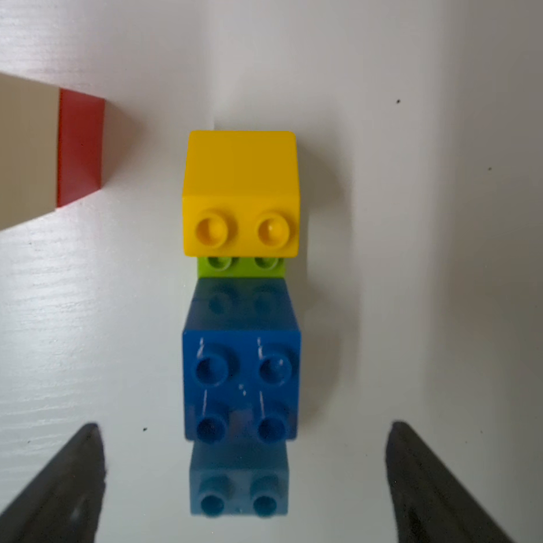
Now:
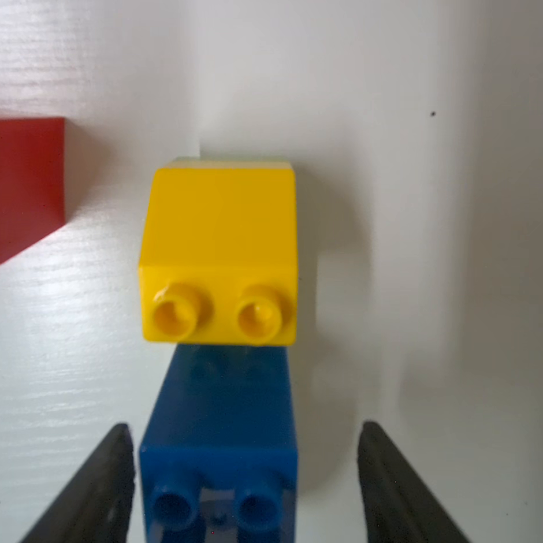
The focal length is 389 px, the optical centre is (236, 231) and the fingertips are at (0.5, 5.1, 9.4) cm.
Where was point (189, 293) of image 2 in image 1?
[220, 215]
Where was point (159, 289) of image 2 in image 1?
[197, 213]
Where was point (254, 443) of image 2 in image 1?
[268, 328]
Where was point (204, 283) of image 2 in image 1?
[231, 208]
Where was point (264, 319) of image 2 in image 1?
[275, 236]
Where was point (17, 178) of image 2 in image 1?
[76, 140]
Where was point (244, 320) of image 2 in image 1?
[262, 234]
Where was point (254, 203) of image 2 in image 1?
[263, 157]
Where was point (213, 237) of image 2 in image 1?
[234, 179]
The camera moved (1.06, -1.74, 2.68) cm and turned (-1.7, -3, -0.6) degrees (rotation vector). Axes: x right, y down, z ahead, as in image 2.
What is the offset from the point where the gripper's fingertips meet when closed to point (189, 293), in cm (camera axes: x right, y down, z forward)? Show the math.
Same point in image 1: (220, 215)
Lens distortion: small
Corrected for the turn = (220, 215) rotated by (1.7, 3, 0.6) degrees = (241, 203)
Shift in y = 203 - 293 = -90 px
Pixels from centre = 203 - 231 = -28 px
Depth = (focal length · move down - pixels from centre · move ahead) / shift = (389 · (-1.74) - (-28) · 2.68) / (-90) = (-676.86 - (-75.04)) / (-90) = -601.82 / (-90) = 6.7 cm
Right of the camera = (x - centre x) · depth / focal length = (189 - 236) · 6.7 / 389 = -0.8 cm
Down from the camera = (y - centre y) · depth / focal length = (293 - 231) · 6.7 / 389 = 1.1 cm
From the fingertips = (right, down, depth) - fingertips = (-0.8, 1.1, 6.7) - (0.5, 5.1, 9.4) = (-1.3, -4.0, -2.7) cm
Between the fingers? no
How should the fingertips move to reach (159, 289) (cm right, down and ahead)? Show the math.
Same point in image 1: (197, 213)
Lens distortion: small
Corrected for the turn = (197, 213) rotated by (1.7, 3, 0.6) degrees = (218, 201)
Shift in y = 201 - 289 = -88 px
Pixels from centre = 201 - 231 = -30 px
Depth = (focal length · move down - pixels from centre · move ahead) / shift = (389 · (-1.74) - (-30) · 2.68) / (-88) = (-676.86 - (-80.4)) / (-88) = -596.46 / (-88) = 6.8 cm
Right of the camera = (x - centre x) · depth / focal length = (159 - 236) · 6.8 / 389 = -1.3 cm
Down from the camera = (y - centre y) · depth / focal length = (289 - 231) · 6.8 / 389 = 1.0 cm
From the fingertips = (right, down, depth) - fingertips = (-1.3, 1.0, 6.8) - (0.5, 5.1, 9.4) = (-1.8, -4.1, -2.6) cm
Between the fingers? no
